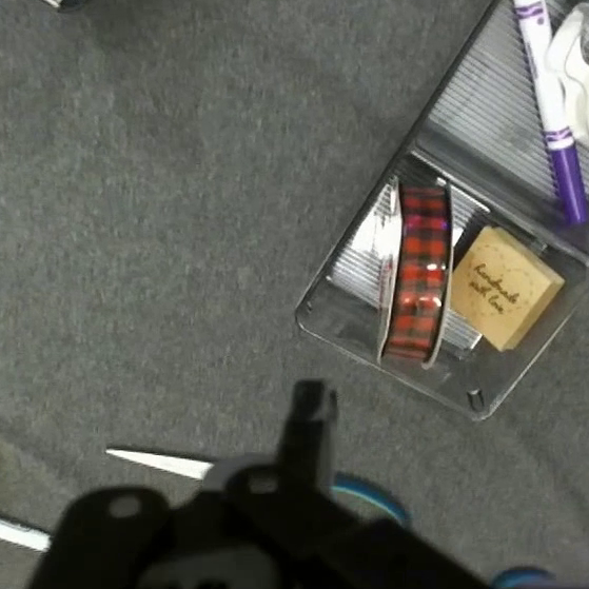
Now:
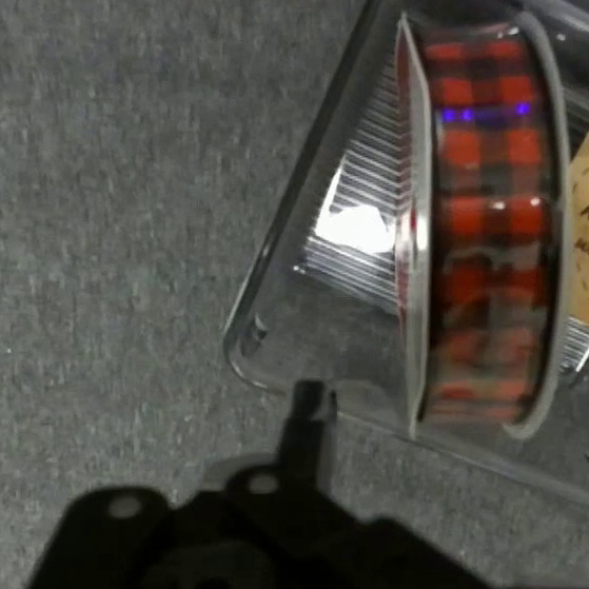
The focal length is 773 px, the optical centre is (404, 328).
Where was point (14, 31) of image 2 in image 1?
[206, 145]
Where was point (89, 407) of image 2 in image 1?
[204, 338]
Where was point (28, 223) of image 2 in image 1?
[192, 238]
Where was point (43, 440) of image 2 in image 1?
[174, 353]
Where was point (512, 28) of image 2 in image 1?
[441, 192]
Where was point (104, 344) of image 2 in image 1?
[219, 305]
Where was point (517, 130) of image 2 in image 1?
[436, 240]
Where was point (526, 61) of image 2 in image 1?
[444, 209]
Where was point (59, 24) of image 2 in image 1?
[229, 144]
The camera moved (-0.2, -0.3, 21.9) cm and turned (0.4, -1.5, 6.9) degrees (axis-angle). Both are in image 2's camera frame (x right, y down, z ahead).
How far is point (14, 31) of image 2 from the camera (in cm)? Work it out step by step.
Match in image 1: (206, 145)
Lens distortion: small
Corrected for the turn = (206, 145) rotated by (-0.4, 1.5, -6.9) degrees = (208, 176)
Disparity in x = 208 − 14 = 194 px
Pixels from centre = 208 − 404 = -196 px
Depth = (focal length × move right − pixels from centre × move ahead) ÷ disparity = (773 × (-0.2) − (-196) × 21.9) ÷ 194 = (-154.6 − (-4292.4)) ÷ 194 = 4137.8 ÷ 194 = 21.3 cm
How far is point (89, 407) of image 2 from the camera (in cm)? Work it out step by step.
Match in image 1: (204, 338)
Lens distortion: small
Corrected for the turn = (204, 338) rotated by (-0.4, 1.5, -6.9) degrees = (228, 366)
Disparity in x = 228 − 89 = 139 px
Pixels from centre = 228 − 404 = -176 px
Depth = (focal length × move right − pixels from centre × move ahead) ÷ disparity = (773 × (-0.2) − (-176) × 21.9) ÷ 139 = (-154.6 − (-3854.4)) ÷ 139 = 3699.8 ÷ 139 = 26.6 cm
